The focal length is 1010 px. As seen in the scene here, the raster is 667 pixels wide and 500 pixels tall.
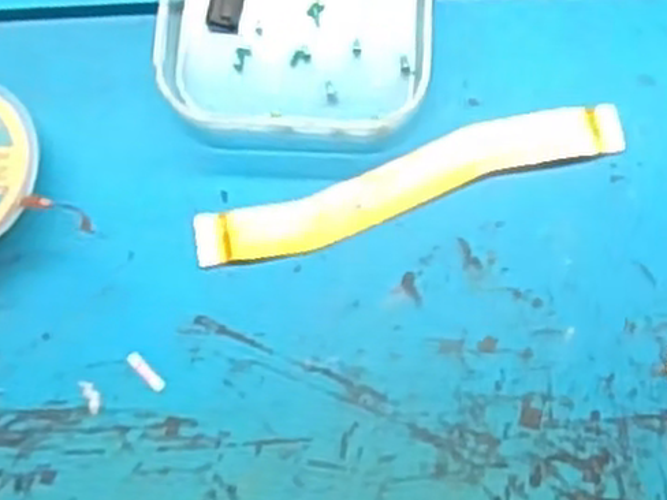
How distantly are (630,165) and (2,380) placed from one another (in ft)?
0.488

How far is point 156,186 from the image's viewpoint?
23.6 centimetres

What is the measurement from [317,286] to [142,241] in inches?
1.61

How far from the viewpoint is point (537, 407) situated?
218mm

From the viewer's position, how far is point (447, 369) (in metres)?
0.222

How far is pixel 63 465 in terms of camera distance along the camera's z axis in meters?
0.219

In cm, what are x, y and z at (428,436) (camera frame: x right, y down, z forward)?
(2.1, 4.0, 21.8)

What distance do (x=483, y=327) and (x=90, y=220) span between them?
0.091m

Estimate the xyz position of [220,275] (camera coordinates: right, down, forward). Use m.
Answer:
(-0.025, 0.005, 0.230)

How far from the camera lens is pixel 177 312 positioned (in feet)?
0.746

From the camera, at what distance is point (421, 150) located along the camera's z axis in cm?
23.6

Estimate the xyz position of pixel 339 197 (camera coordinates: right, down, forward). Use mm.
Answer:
(2, -12, 234)

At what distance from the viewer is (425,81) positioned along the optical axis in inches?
9.42

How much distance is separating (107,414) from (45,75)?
0.085 meters

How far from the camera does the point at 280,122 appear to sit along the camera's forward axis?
0.783ft

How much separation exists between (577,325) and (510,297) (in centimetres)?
1.6

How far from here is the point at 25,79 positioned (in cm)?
24.7

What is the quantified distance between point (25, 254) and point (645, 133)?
145mm
